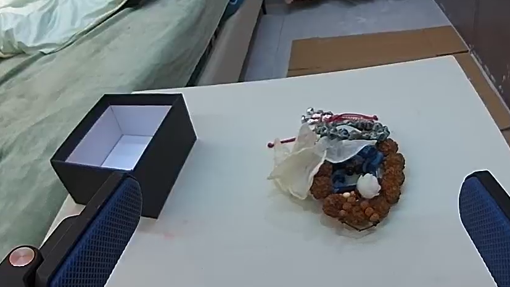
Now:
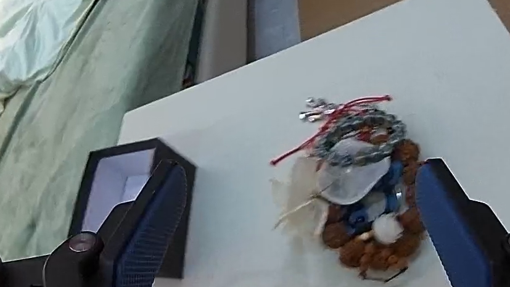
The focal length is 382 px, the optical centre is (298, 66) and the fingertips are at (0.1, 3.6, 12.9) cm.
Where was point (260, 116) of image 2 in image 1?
[262, 115]
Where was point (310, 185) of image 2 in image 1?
[308, 148]
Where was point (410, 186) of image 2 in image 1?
[388, 168]
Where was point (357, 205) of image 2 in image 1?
[345, 167]
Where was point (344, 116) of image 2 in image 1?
[339, 120]
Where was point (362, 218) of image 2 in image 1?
[343, 182]
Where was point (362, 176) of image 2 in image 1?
[354, 147]
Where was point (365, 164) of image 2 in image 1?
[358, 139]
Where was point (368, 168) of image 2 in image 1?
[359, 142]
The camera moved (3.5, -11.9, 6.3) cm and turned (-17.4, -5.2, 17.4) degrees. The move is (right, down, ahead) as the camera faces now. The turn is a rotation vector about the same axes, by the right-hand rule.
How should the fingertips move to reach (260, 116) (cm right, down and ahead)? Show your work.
In image 1: (262, 115)
Lens distortion: small
Corrected for the turn = (262, 115) rotated by (17.4, 5.2, -17.4) degrees = (295, 3)
Shift in y = 3 - 116 = -113 px
Pixels from centre = 3 - 66 = -63 px
Depth = (focal length × move down - pixels from centre × move ahead) / shift = (382 × (-11.9) - (-63) × 6.3) / (-113) = (-4545.8 - (-396.9)) / (-113) = -4148.9 / (-113) = 36.7 cm
Right of the camera = (x - centre x) × depth / focal length = (260 - 298) × 36.7 / 382 = -3.7 cm
Down from the camera = (y - centre y) × depth / focal length = (116 - 66) × 36.7 / 382 = 4.8 cm
Offset = (right, down, depth) - fingertips = (-3.7, 4.8, 36.7) - (0.1, 3.6, 12.9) = (-3.8, 1.2, 23.8) cm
Is that point where the fingertips would close? no
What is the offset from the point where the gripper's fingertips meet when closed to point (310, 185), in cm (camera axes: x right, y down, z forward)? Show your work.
In image 1: (308, 148)
Lens distortion: small
Corrected for the turn = (308, 148) rotated by (17.4, 5.2, -17.4) degrees = (349, 21)
Shift in y = 21 - 185 = -164 px
Pixels from centre = 21 - 66 = -45 px
Depth = (focal length × move down - pixels from centre × move ahead) / shift = (382 × (-11.9) - (-45) × 6.3) / (-164) = (-4545.8 - (-283.5)) / (-164) = -4262.3 / (-164) = 26.0 cm
Right of the camera ≈ 0.9 cm
Down from the camera ≈ 8.4 cm
Offset = (right, down, depth) - fingertips = (0.9, 8.4, 26.0) - (0.1, 3.6, 12.9) = (0.8, 4.8, 13.1) cm
Is that point where the fingertips would close? no
